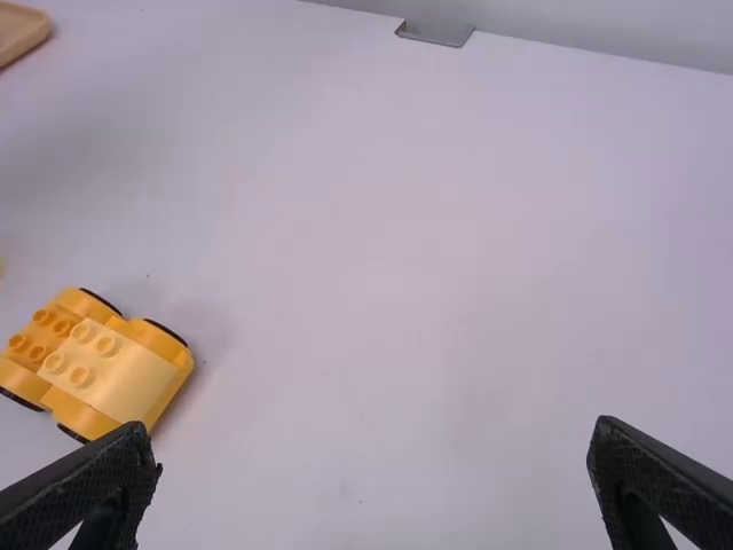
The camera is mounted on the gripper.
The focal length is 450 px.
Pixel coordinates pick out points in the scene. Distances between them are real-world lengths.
The estimated distance from point (520,533) to point (522,219) is 17 centimetres.
The estimated distance from point (26,438) to point (404,23) is 42 centimetres.
The estimated distance from point (220,142) to point (653,402) is 32 centimetres.
From the viewpoint of this photo, point (404,23) is 41 centimetres away.
The camera sees point (26,438) at a depth of 22 centimetres.
Measured from the camera, the farther of point (522,219) and point (653,402) is point (522,219).
Measured from the camera, point (220,142) is 33 centimetres away.
